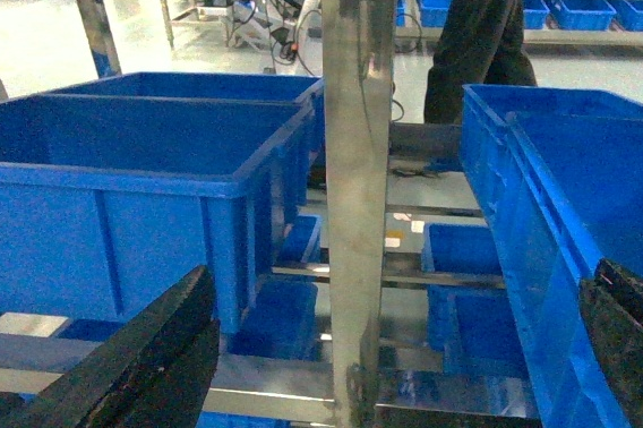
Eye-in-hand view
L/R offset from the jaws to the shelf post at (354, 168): 1.2 centimetres to the left
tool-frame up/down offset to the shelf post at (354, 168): 7.0 centimetres down
